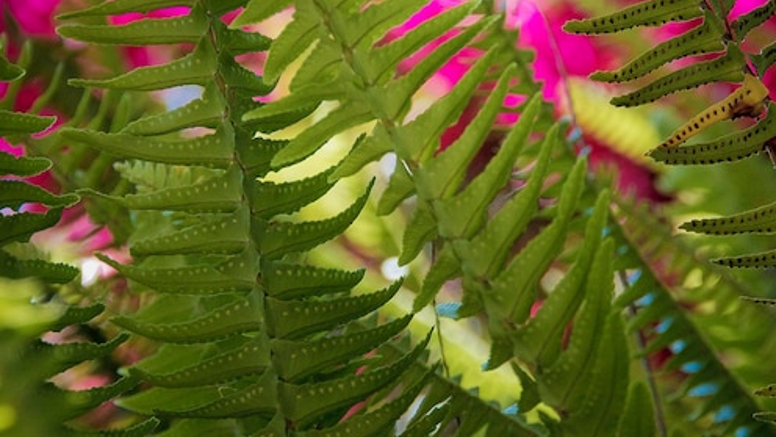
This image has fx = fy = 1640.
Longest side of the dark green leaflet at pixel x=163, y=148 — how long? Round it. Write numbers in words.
four centimetres
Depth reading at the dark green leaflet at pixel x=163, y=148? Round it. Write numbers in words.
thirty-nine centimetres
